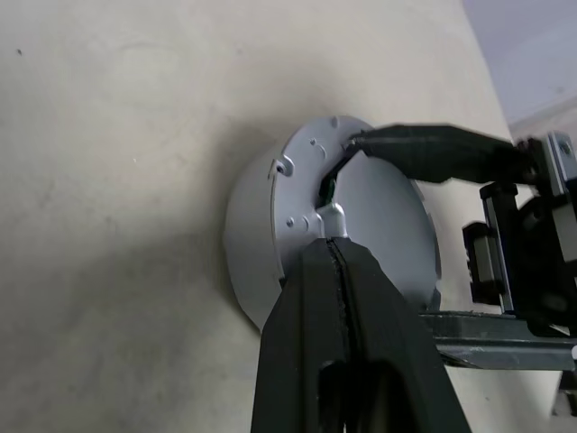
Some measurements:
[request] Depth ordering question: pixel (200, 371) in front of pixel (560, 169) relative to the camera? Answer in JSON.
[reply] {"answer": true}
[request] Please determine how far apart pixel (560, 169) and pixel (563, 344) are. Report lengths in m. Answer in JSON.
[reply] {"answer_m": 0.06}
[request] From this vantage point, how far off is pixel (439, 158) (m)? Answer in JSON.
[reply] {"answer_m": 0.13}
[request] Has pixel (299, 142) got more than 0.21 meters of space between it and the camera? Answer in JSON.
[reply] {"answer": false}
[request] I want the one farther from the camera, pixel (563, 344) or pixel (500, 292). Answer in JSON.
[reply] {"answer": "pixel (500, 292)"}
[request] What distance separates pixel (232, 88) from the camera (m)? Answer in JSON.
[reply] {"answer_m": 0.14}
